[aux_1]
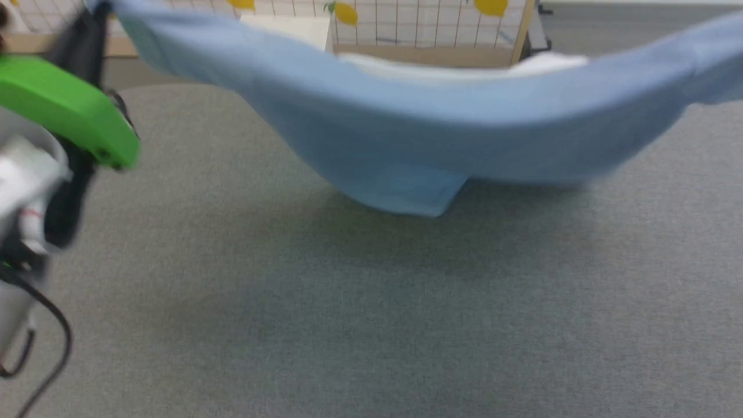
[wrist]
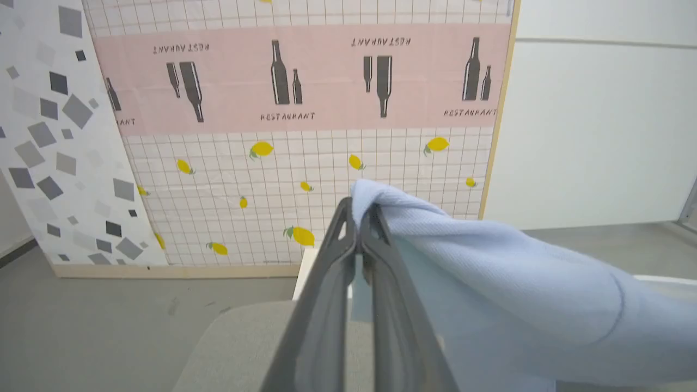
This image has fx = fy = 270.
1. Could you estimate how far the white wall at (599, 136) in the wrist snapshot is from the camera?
108.5 cm, roughly.
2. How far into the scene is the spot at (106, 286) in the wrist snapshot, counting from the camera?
Close to 109.0 cm.
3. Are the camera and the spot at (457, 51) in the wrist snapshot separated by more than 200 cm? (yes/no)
No
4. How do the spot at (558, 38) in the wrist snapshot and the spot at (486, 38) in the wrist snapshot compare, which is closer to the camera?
The spot at (486, 38) in the wrist snapshot is closest.
